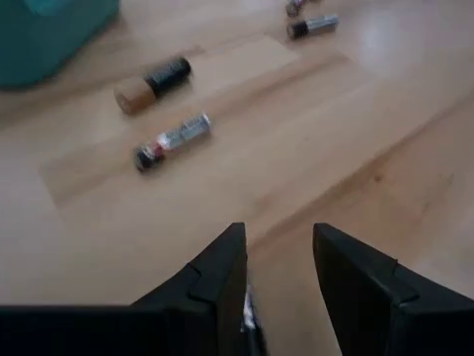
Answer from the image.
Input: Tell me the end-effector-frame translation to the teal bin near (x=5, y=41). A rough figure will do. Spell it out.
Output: left: one hundred forty-one millimetres, up: sixty-eight millimetres and forward: eighty-eight millimetres
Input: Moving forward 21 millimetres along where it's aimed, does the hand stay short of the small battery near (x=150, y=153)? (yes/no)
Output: yes
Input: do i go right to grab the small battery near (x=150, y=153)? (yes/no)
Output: no
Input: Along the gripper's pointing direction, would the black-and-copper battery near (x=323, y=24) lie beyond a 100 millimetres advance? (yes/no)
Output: yes
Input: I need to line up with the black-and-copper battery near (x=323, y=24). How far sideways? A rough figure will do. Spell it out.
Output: right: forty-six millimetres
